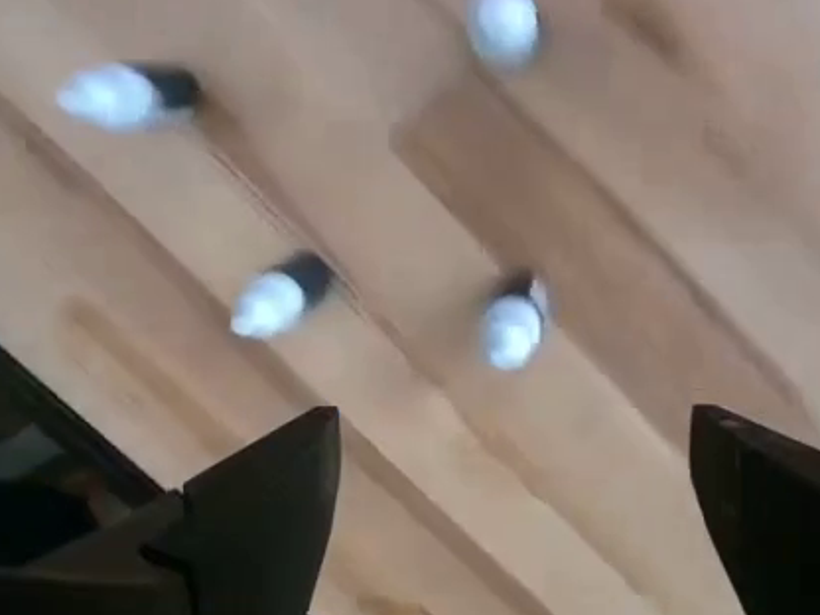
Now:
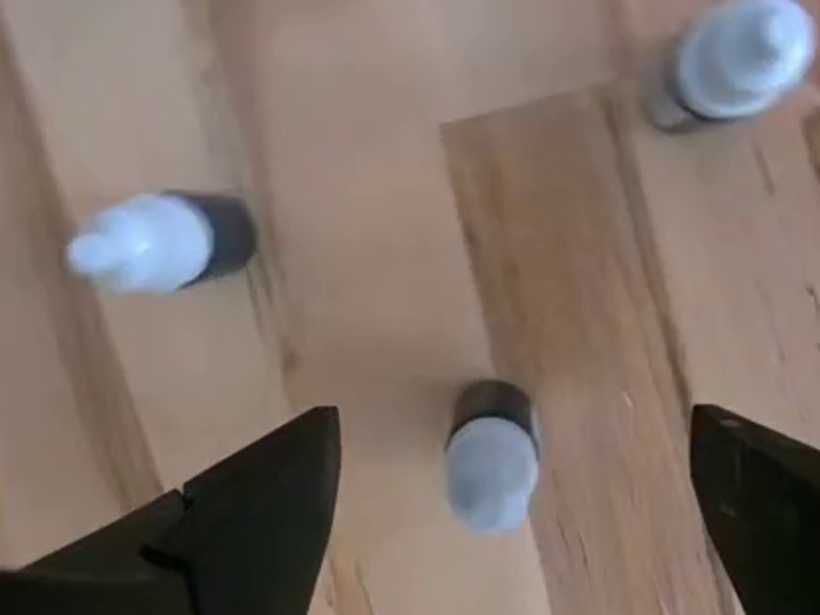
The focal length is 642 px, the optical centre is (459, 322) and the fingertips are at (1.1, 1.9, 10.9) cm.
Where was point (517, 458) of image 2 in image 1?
[523, 320]
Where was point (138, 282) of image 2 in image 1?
[274, 331]
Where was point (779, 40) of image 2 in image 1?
out of view
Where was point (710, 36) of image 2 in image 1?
[483, 7]
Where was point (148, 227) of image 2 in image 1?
[266, 301]
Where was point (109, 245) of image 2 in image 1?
[247, 320]
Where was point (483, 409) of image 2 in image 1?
[498, 293]
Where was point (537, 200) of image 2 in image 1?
[471, 158]
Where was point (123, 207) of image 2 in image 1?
[248, 293]
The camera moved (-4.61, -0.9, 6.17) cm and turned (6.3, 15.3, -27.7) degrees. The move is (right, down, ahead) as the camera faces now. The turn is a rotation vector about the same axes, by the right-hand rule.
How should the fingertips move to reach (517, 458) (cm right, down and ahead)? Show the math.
Match in image 1: (523, 320)
Lens distortion: small
Without the rotation = (523, 320) rotated by (-6.3, -15.3, 27.7) degrees = (333, 378)
Parallax in x = 333 - 517 = -184 px
Pixels from centre = 333 - 459 = -126 px
Depth = (focal length * move right - pixels from centre * move ahead) / parallax = (642 * (-4.61) - (-126) * 6.17) / (-184) = (-2959.62 - (-777.42)) / (-184) = -2182.2 / (-184) = 11.9 cm
Right of the camera = (x - centre x) * depth / focal length = (517 - 459) * 11.9 / 642 = 1.1 cm
Down from the camera = (y - centre y) * depth / focal length = (458 - 322) * 11.9 / 642 = 2.5 cm
Offset = (right, down, depth) - fingertips = (1.1, 2.5, 11.9) - (1.1, 1.9, 10.9) = (0.0, 0.6, 1.0) cm
Between the fingers? maybe
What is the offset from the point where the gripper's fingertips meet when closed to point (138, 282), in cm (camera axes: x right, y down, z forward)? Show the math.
Match in image 1: (274, 331)
Lens distortion: small
Without the rotation = (274, 331) rotated by (-6.3, -15.3, 27.7) degrees = (77, 263)
Parallax in x = 77 - 138 = -61 px
Pixels from centre = 77 - 459 = -382 px
Depth = (focal length * move right - pixels from centre * move ahead) / parallax = (642 * (-4.61) - (-382) * 6.17) / (-61) = (-2959.62 - (-2356.94)) / (-61) = -602.68 / (-61) = 9.9 cm
Right of the camera = (x - centre x) * depth / focal length = (138 - 459) * 9.9 / 642 = -5.0 cm
Down from the camera = (y - centre y) * depth / focal length = (282 - 322) * 9.9 / 642 = -0.6 cm
Offset = (right, down, depth) - fingertips = (-5.0, -0.6, 9.9) - (1.1, 1.9, 10.9) = (-6.1, -2.5, -1.0) cm
Between the fingers? no
